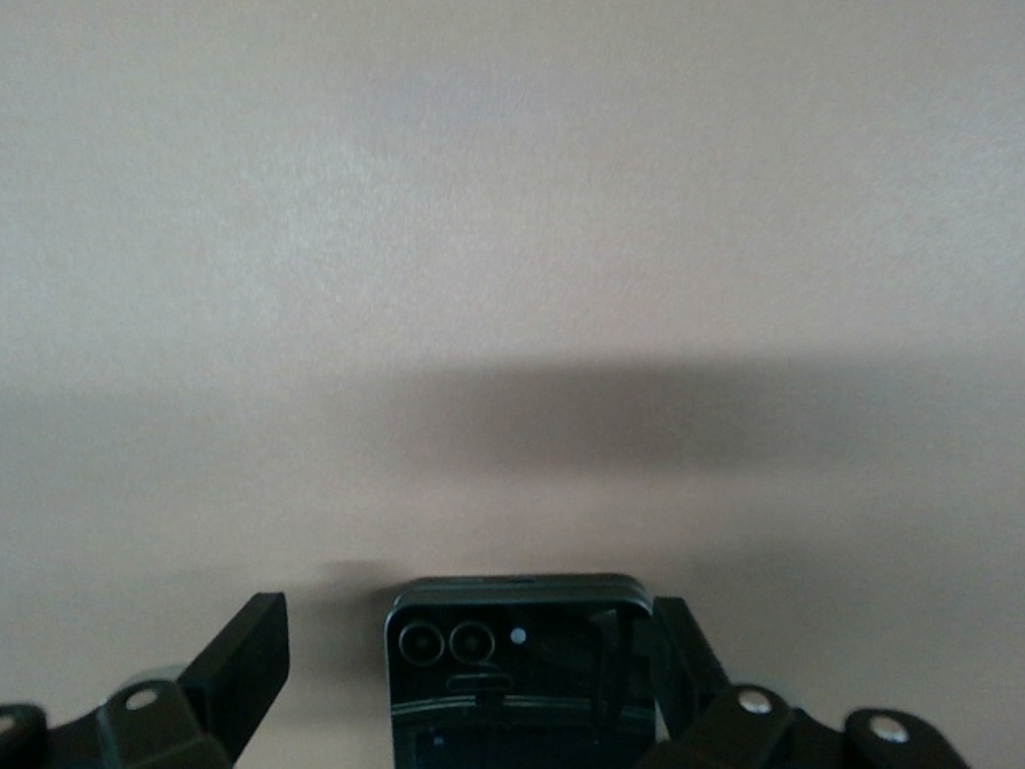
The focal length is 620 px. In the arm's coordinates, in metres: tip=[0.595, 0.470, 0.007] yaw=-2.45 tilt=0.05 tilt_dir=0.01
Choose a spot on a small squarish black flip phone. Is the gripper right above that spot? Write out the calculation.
Small squarish black flip phone: at (522, 672)
Spot straight below the gripper: (475, 612)
Offset right in the image ≈ 0.012 m
Offset up in the image ≈ -0.017 m
Image right, in the arm's axes = (cos(yaw), sin(yaw)) = (cos(-2.45), sin(-2.45)) = (-0.770, -0.638)
Image up, in the arm's axes = (-sin(yaw), cos(yaw)) = (0.638, -0.770)
Move = offset right × image right + offset up × image up = 0.012 × (-0.770, -0.638) + (-0.017) × (0.638, -0.770) = (-0.020, 0.005) m
Goal = tip + move = (0.595, 0.470) + (-0.020, 0.005) = (0.575, 0.475) m
Distance to move = √((-0.020)² + 0.005²) = 0.021 m
Lined up (within 0.02 m)? 0.021 ≥ 0.02, so no
